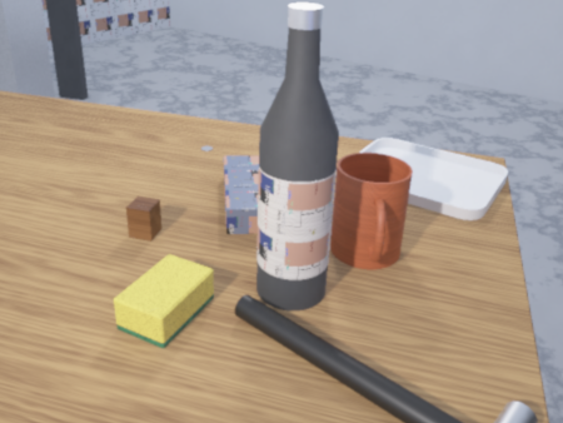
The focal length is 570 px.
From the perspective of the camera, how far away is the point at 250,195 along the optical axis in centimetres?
73.7

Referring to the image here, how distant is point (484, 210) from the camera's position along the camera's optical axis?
0.785 meters

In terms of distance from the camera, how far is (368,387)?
1.592 ft

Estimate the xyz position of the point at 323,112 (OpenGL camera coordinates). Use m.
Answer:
(0.038, 0.090, -0.511)

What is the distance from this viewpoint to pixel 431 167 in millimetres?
916

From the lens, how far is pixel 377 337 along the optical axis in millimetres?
569

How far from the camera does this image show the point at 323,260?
23.04 inches

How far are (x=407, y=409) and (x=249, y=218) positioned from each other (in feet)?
1.057

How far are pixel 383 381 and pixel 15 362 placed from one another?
1.080 feet

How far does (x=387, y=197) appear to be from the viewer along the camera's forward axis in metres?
0.622

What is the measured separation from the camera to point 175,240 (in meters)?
0.705

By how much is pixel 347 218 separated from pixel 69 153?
1.685 ft

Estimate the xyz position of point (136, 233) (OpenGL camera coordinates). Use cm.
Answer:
(-17.8, -2.7, -70.0)

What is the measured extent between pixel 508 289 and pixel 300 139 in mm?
313

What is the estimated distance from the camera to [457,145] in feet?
9.249

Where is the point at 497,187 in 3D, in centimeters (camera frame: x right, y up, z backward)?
(31.3, 3.6, -83.1)

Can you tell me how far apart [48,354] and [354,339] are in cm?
29.0
